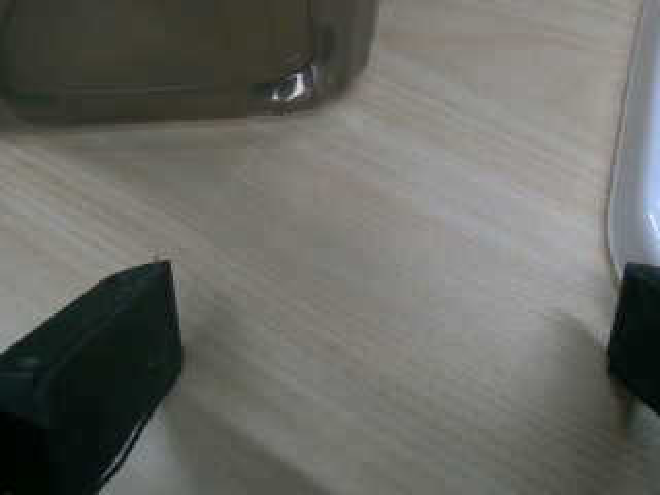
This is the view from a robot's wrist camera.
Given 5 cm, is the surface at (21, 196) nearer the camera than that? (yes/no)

no

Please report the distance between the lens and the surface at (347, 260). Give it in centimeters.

about 10.7 cm

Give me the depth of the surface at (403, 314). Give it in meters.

about 0.100 m

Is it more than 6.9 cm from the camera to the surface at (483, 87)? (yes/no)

yes

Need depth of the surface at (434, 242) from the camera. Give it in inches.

about 4.3 in

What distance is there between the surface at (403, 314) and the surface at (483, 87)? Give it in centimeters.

about 7.5 cm

